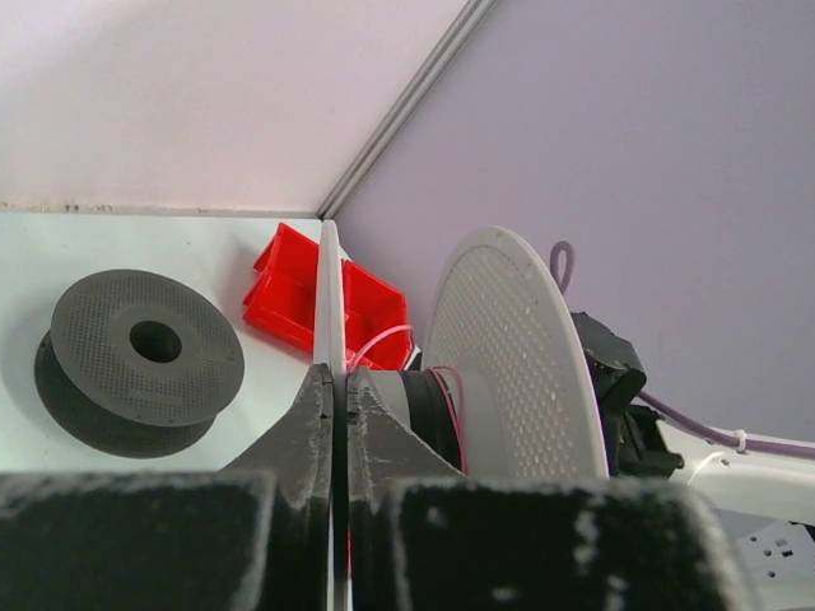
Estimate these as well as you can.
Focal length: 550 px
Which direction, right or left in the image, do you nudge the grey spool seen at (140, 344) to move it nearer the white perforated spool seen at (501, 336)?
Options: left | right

right

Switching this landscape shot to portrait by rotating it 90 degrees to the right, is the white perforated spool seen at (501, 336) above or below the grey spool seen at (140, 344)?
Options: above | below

below

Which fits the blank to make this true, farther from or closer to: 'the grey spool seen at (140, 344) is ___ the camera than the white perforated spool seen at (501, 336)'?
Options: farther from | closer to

farther from

